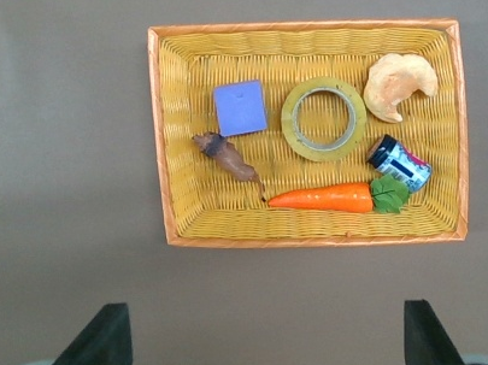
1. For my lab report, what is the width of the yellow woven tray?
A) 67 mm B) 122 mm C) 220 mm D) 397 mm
D) 397 mm
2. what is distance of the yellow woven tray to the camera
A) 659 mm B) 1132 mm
A) 659 mm
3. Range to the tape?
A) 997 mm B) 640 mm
B) 640 mm
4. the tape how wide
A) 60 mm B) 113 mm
B) 113 mm
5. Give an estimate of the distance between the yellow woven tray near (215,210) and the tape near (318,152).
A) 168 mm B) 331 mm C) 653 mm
A) 168 mm
